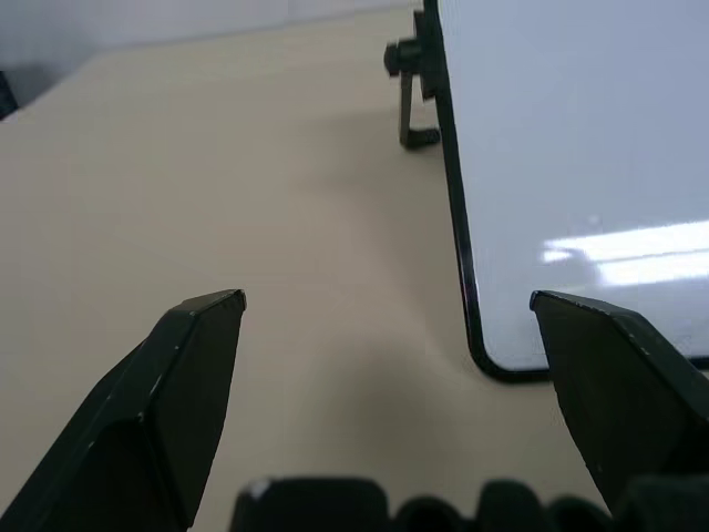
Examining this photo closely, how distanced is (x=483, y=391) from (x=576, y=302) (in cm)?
6.1

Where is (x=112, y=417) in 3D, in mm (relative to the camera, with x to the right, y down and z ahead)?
(-32, 20, 58)

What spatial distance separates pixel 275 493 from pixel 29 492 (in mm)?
30

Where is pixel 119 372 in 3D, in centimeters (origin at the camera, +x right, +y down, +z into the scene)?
(-3.6, 1.6, 6.5)

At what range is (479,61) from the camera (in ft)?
0.541

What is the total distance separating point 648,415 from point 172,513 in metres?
0.074

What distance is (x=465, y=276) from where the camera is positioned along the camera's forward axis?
14.5 centimetres

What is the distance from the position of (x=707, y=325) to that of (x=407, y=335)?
0.304 feet

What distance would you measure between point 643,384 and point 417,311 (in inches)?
4.07

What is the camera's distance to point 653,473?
0.065 meters

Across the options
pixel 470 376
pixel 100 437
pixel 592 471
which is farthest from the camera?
pixel 470 376

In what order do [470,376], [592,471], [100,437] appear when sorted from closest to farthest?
[100,437] < [592,471] < [470,376]

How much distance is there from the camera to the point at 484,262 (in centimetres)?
14.6

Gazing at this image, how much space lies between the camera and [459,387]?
14.0cm

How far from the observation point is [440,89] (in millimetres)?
164

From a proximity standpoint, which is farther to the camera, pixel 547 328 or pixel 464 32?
pixel 464 32

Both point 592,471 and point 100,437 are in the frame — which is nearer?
point 100,437

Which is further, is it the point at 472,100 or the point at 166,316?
the point at 472,100

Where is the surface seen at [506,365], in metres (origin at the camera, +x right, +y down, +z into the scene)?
(0.047, 0.030, 0.134)

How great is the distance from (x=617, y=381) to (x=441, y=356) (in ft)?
0.266

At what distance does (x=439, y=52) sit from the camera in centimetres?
16.7

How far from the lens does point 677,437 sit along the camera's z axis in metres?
0.061

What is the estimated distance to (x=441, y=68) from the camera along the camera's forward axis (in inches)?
6.51
